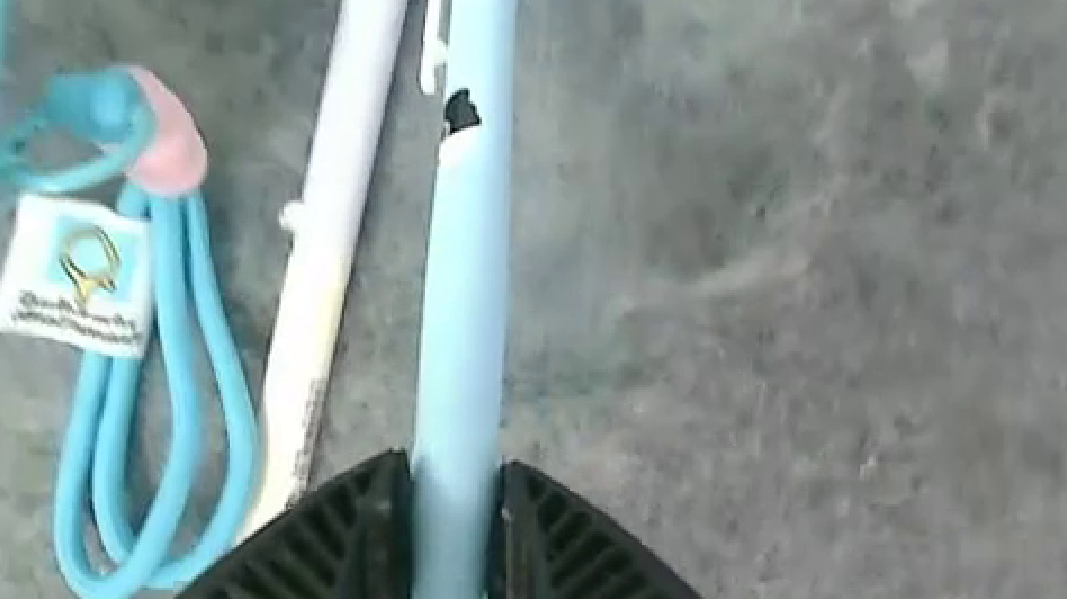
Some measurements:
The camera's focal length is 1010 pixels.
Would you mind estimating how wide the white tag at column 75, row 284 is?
3.0 centimetres

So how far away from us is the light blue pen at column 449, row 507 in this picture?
13.3 centimetres

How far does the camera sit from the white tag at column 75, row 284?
21.1 centimetres

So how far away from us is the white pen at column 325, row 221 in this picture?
20.3 centimetres

